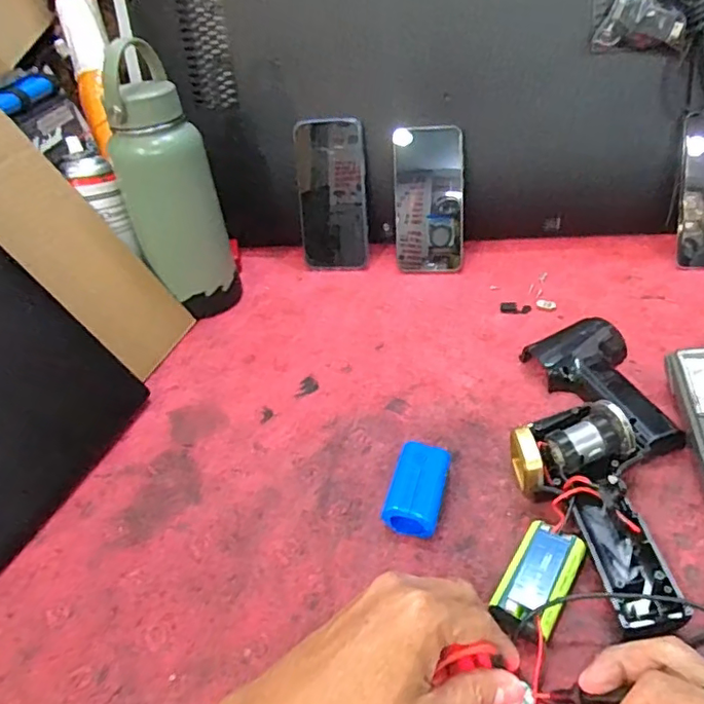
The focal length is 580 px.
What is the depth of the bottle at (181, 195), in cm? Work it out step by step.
Edges: (124, 36), (211, 317)
Real span across the line of sight ~ 29.7 cm
Span in pixels = sqrt((211 - 124)**2 + (317 - 36)**2) = 294 px
Distance = focal length * real span / span in pixels = 580 * 29.7 / 294 = 58.6 cm
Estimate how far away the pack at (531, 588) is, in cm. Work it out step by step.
Edges: (550, 526), (506, 630)
Real span across the line of sight ~ 6.8 cm
Span in pixels = sqrt((550 - 506)**2 + (630 - 526)**2) = 113 px
Distance = focal length * real span / span in pixels = 580 * 6.8 / 113 = 34.9 cm
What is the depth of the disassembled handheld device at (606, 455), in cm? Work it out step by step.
Edges: (522, 350), (690, 618)
Real span across the line of sight ~ 23.2 cm
Span in pixels = sqrt((690 - 522)**2 + (618 - 350)**2) = 316 px
Distance = focal length * real span / span in pixels = 580 * 23.2 / 316 = 42.6 cm
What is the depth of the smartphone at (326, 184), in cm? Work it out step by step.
Edges: (328, 118), (335, 269)
Real span across the line of sight ~ 17.6 cm
Span in pixels = sqrt((335 - 328)**2 + (269 - 118)**2) = 151 px
Distance = focal length * real span / span in pixels = 580 * 17.6 / 151 = 67.6 cm
